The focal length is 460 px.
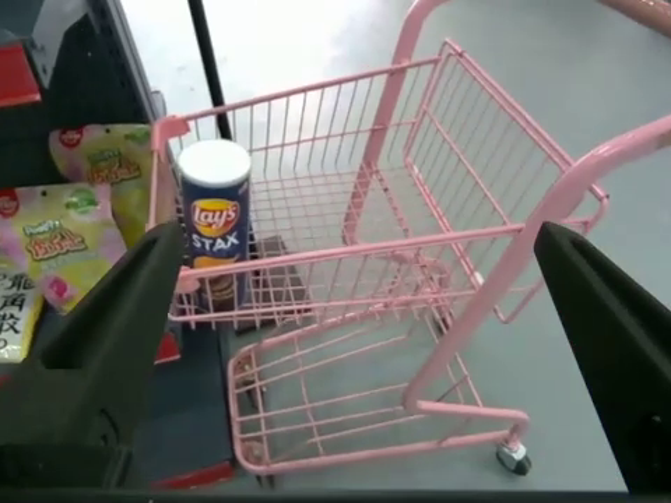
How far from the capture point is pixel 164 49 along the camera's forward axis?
2163mm

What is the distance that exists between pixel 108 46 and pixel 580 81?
2.30m

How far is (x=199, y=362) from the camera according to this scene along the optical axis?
1.02m

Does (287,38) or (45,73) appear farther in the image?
(287,38)

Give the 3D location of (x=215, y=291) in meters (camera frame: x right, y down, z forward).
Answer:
(-0.135, 0.045, 0.511)

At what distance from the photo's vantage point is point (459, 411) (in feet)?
2.57

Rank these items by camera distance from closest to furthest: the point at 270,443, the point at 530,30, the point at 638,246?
the point at 270,443 → the point at 638,246 → the point at 530,30

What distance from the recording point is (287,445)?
1.04 m

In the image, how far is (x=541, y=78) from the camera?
7.478 feet

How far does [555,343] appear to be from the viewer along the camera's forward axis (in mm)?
1281

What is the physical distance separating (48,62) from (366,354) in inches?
38.40

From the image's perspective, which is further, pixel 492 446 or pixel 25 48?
pixel 492 446

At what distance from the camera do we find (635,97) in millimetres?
2200

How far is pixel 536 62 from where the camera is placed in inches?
93.34

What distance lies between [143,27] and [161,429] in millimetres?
2104

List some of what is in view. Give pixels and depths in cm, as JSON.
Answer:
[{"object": "blue can", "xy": [215, 210], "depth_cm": 42.9}, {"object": "cart", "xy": [660, 140], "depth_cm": 40.6}]

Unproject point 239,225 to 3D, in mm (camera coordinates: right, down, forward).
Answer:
(-98, -26, 465)

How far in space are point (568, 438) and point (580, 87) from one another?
1782 millimetres
